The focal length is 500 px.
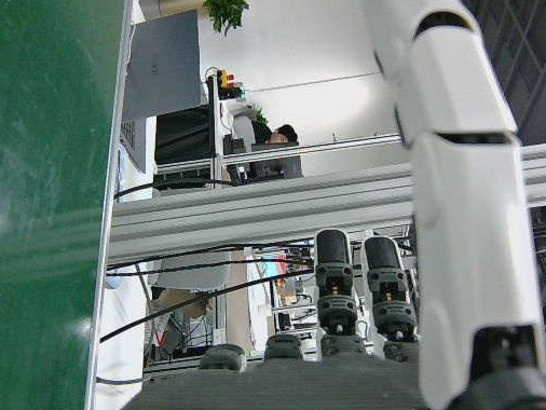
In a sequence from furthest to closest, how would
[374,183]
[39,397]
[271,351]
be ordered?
[374,183]
[39,397]
[271,351]

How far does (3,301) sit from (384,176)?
0.379m

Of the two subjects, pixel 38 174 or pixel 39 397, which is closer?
pixel 39 397

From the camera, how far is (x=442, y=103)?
101mm

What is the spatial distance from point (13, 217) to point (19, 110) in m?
0.062

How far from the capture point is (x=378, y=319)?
21.9cm

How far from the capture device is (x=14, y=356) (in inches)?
9.48

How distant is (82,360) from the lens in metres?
0.308

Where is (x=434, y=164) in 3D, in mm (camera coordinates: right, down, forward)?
(32, -8, 99)

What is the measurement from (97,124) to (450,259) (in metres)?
0.354

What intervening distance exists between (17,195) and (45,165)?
0.131 feet

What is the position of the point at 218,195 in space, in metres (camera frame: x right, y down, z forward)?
(-0.058, -0.010, 0.538)

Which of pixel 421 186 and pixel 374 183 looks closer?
pixel 421 186

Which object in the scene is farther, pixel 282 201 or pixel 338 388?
pixel 282 201

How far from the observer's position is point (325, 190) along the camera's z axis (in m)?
0.522

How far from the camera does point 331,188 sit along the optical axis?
0.522 metres

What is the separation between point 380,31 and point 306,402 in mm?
86

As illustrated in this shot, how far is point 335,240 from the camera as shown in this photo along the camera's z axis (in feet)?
0.808

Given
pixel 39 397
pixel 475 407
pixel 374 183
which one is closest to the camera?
pixel 475 407

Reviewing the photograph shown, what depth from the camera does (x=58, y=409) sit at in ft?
0.891

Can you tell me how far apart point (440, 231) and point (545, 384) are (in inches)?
1.27

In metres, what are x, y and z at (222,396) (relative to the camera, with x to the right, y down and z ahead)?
(-0.011, 0.041, 0.105)

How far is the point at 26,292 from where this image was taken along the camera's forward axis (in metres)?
0.259
